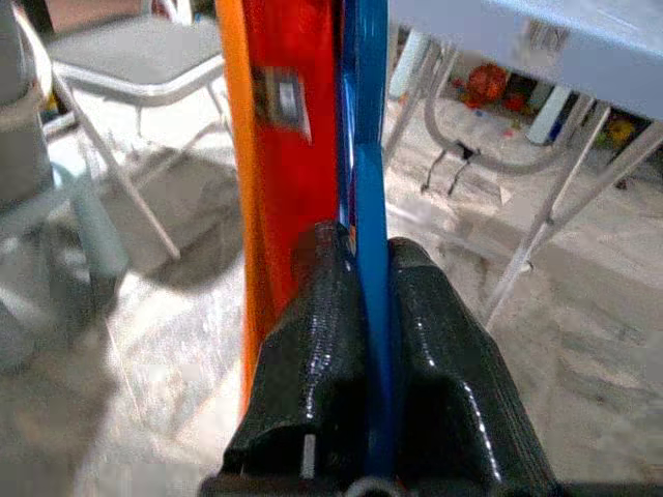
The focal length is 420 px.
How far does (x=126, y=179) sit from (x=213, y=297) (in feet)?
1.054

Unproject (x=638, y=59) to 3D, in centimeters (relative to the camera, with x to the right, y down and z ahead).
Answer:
(23.3, -13.9, 31.8)

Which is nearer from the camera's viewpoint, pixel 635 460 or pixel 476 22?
pixel 476 22

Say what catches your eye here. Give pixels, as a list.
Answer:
- blue hanger bar (365, 123)

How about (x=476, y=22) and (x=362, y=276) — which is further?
(x=476, y=22)

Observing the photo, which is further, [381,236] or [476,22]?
[476,22]

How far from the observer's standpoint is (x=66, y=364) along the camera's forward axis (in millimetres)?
808

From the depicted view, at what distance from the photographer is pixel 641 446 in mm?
887

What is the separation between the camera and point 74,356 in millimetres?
819

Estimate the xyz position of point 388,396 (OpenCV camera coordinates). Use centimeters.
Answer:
(0.9, 2.4, 6.6)

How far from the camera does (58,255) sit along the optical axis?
3.157 feet

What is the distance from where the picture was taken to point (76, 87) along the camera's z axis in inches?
32.24

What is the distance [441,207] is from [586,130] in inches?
24.32

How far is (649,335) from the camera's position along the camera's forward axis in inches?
44.18

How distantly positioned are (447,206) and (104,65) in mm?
1013

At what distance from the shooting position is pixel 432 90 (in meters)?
0.829

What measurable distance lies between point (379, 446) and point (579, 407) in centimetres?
107.0

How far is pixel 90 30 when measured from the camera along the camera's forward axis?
36.88 inches
